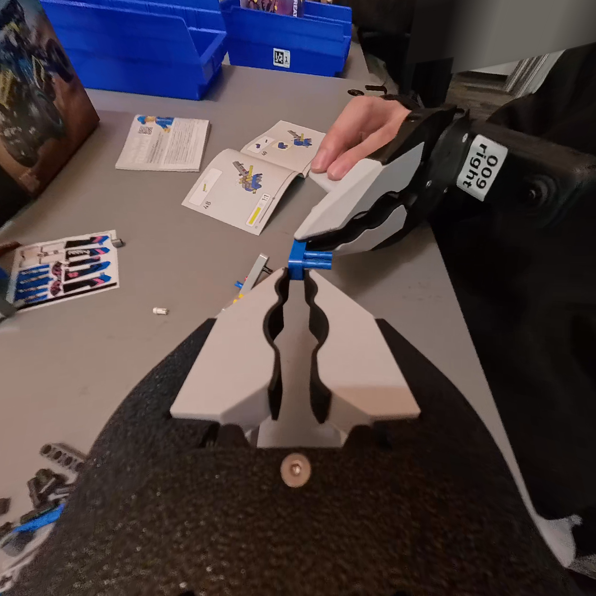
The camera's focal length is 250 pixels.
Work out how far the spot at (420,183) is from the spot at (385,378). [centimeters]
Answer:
approximately 17.0 cm
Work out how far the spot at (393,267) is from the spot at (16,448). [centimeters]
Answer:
approximately 32.5 cm
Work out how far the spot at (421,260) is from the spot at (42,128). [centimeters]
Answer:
approximately 44.8 cm
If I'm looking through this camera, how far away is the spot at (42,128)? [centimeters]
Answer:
approximately 28.2 cm
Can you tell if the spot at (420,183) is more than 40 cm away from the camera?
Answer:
no
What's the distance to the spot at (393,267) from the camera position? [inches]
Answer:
approximately 10.5 in
